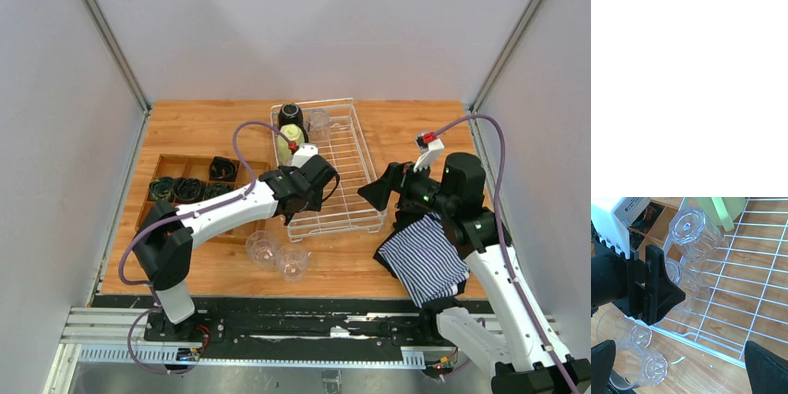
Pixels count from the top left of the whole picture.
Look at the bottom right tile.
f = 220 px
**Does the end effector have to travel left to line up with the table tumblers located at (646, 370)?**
Yes

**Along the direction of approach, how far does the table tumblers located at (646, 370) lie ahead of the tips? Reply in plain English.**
Along the tool axis, the table tumblers located at (646, 370) sits beyond the tool tip by 11.1 cm.

